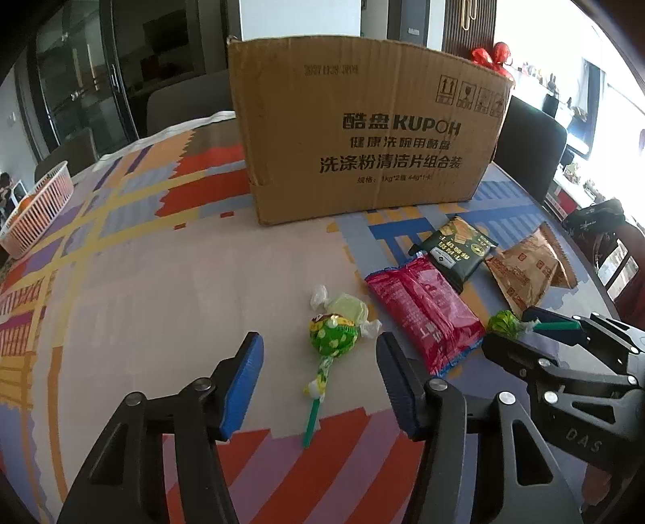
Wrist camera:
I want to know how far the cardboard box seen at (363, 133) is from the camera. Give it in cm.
14.8 centimetres
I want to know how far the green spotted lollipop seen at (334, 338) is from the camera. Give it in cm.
12.3 centimetres
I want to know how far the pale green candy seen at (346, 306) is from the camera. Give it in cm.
14.7 centimetres
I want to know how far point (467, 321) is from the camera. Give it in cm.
13.5 centimetres
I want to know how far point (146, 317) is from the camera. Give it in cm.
15.2 centimetres
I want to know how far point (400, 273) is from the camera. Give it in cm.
15.7 centimetres
